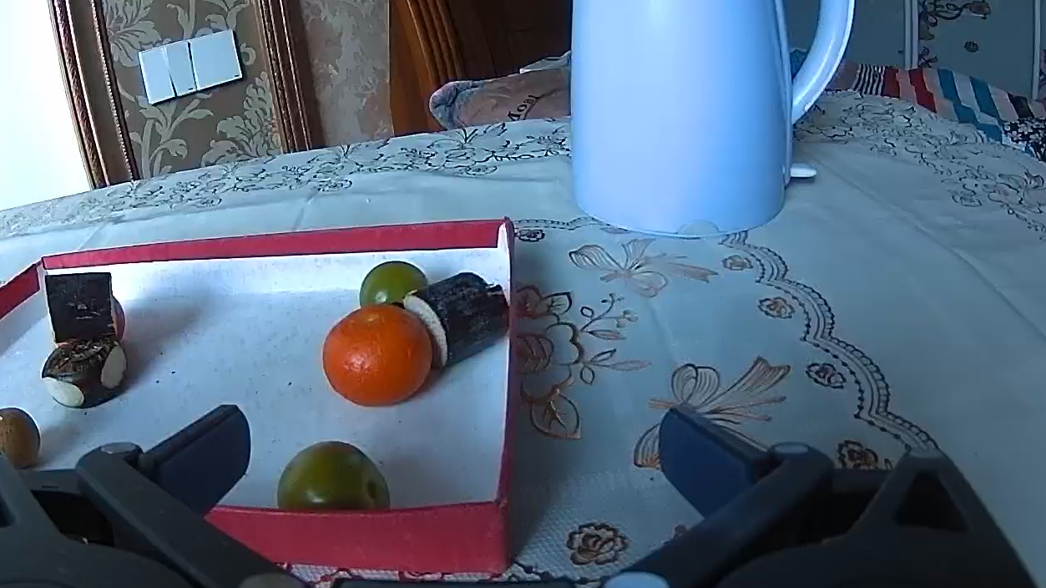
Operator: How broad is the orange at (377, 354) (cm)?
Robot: 4.3 centimetres
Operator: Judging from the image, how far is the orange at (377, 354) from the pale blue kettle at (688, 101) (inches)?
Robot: 9.1 inches
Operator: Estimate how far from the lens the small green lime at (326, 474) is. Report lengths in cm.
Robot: 17.0 centimetres
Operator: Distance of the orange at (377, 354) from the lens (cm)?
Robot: 23.2 centimetres
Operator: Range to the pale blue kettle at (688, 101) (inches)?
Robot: 13.2 inches
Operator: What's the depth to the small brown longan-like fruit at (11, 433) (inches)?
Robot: 8.1 inches
